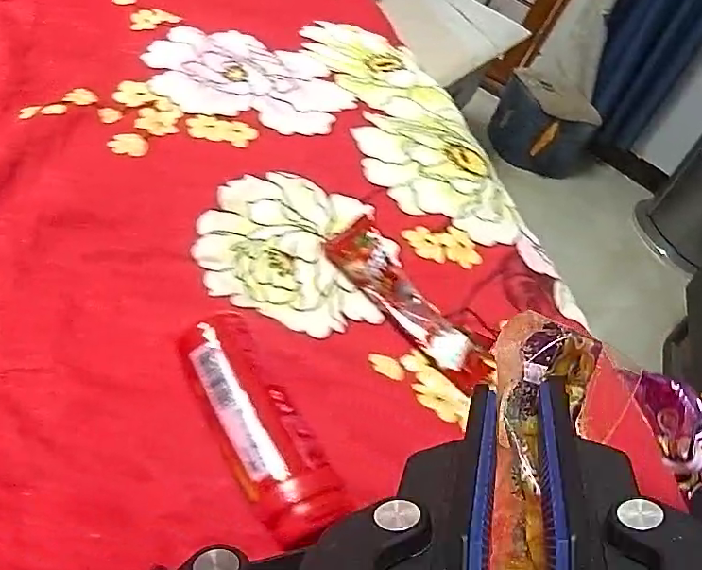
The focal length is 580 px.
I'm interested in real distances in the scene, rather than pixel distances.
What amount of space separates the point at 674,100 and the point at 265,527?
83.52 inches

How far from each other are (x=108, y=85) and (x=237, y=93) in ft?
0.314

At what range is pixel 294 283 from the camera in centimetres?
29.9

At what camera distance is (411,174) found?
1.258 feet

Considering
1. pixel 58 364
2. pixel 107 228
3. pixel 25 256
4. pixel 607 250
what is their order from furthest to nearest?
1. pixel 607 250
2. pixel 107 228
3. pixel 25 256
4. pixel 58 364

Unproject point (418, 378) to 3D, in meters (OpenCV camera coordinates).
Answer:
(0.032, 0.045, 0.278)

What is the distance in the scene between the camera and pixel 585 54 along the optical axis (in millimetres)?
1710

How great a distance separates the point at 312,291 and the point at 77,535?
0.169 metres

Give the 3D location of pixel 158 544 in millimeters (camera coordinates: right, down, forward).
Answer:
(-73, 89, 185)

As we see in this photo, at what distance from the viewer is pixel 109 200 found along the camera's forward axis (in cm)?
28.4

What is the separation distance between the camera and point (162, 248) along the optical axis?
28.0 cm

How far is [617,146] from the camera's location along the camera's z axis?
192.0 cm

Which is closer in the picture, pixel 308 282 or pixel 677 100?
pixel 308 282

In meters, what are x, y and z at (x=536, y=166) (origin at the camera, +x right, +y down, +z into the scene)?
(0.571, -0.373, 1.729)

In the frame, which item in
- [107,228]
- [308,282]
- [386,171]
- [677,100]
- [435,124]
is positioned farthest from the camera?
[677,100]

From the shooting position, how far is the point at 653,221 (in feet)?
5.637

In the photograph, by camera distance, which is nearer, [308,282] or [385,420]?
[385,420]

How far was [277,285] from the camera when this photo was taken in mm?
295

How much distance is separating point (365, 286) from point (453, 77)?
79.1 centimetres

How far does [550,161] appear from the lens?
1.711 m

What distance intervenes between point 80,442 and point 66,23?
1.102ft

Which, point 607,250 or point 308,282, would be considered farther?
point 607,250

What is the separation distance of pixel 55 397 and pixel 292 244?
15.1 cm
